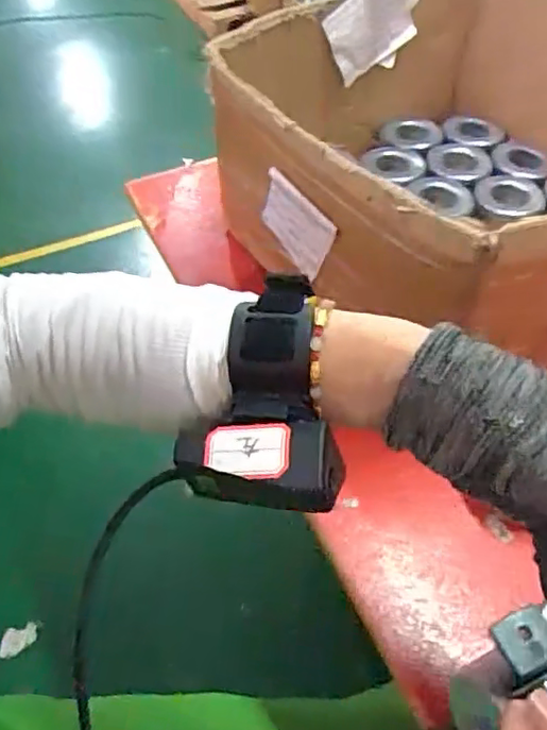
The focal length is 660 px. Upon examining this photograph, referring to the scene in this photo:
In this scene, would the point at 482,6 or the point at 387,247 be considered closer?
the point at 387,247

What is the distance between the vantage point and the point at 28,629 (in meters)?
0.531

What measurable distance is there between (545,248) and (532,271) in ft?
0.060

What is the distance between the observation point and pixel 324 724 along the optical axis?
0.526 metres

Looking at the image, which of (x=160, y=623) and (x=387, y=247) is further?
(x=160, y=623)

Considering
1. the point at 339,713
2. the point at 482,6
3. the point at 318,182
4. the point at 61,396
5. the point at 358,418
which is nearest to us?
the point at 358,418

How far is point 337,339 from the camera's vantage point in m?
0.277

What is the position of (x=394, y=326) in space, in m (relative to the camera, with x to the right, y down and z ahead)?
(0.050, -0.016, 0.271)

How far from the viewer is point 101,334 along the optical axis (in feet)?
1.014

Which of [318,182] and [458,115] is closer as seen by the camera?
[318,182]

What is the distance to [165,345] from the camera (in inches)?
11.83

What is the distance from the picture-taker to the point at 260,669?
0.545 m

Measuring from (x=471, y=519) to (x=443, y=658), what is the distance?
0.094 m

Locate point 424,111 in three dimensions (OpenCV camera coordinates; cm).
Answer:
(16.0, -26.9, 69.1)

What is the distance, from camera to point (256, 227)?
56.6 cm

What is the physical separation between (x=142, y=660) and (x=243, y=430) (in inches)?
13.82

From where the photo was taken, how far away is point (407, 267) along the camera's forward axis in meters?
0.407

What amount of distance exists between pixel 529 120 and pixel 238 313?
1.634ft

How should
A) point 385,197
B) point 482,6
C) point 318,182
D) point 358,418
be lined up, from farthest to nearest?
point 482,6
point 318,182
point 385,197
point 358,418

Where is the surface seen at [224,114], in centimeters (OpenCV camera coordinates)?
(-3.8, -19.4, 50.2)

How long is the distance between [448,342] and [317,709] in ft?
1.290

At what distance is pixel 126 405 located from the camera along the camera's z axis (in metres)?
0.319

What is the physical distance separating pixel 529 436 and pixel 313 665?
384 millimetres
